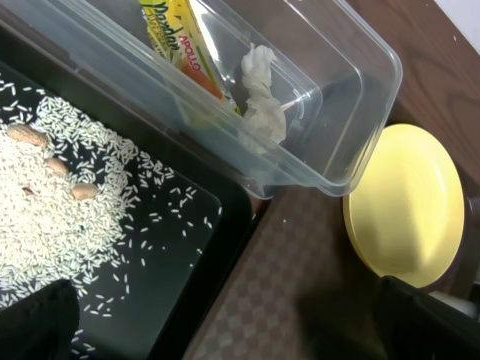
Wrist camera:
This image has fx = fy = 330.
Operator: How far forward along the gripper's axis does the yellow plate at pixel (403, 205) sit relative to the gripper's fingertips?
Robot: About 26.1 cm
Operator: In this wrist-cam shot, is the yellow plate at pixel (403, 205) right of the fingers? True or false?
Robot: True
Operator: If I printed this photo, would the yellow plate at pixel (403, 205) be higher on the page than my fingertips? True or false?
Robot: True
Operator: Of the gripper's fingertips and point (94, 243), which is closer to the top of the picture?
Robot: Point (94, 243)
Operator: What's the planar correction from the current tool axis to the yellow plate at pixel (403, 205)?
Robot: 21.5 cm to the right, 12.3 cm down
